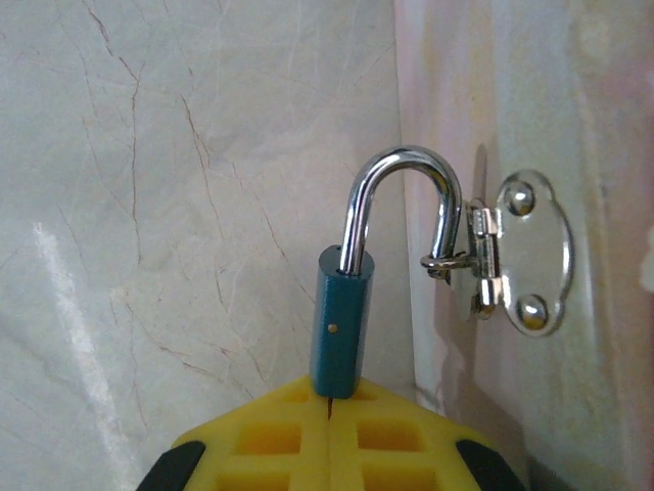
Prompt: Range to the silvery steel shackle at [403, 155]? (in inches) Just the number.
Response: 2.8

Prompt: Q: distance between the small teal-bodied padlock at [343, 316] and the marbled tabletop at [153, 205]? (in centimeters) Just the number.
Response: 8.4

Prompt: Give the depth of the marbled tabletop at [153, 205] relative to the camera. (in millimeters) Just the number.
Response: 128

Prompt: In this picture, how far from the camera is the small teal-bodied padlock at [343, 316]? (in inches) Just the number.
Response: 2.9

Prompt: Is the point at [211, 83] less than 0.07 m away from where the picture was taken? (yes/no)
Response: no

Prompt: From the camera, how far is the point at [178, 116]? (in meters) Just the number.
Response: 0.131

